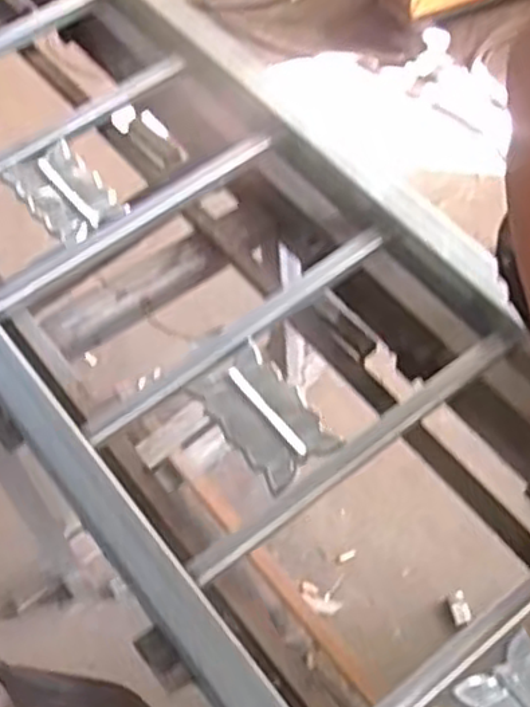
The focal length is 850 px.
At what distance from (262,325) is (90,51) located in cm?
60.9

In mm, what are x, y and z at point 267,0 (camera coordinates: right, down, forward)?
(8, -1077, 2683)

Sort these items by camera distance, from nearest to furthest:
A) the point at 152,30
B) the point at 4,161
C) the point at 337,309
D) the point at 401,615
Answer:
the point at 337,309, the point at 4,161, the point at 152,30, the point at 401,615

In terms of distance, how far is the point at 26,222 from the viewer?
188.0cm

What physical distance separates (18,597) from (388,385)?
39.13 inches

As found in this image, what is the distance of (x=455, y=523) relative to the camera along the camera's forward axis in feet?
5.266

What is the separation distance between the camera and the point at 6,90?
1.183 metres

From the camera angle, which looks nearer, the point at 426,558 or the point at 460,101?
the point at 426,558

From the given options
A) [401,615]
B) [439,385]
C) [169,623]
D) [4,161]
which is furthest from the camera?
[401,615]

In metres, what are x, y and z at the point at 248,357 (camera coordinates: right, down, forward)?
(-0.015, 0.005, 0.805)

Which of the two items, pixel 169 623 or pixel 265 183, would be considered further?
pixel 265 183

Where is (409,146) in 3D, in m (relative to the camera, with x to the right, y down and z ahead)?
(0.416, -0.589, 2.482)

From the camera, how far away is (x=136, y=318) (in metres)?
0.922

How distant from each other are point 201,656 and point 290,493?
155 mm

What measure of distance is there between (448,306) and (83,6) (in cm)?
63.7

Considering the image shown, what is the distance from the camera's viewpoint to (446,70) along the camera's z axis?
96.78 inches

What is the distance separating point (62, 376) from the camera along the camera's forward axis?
85.8 centimetres

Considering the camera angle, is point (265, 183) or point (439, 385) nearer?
point (439, 385)

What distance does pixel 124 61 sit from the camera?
3.984 feet

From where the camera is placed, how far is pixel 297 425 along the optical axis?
75.7cm

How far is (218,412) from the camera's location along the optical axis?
76.1cm

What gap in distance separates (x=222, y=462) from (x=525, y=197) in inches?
49.36

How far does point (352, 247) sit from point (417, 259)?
0.221 ft
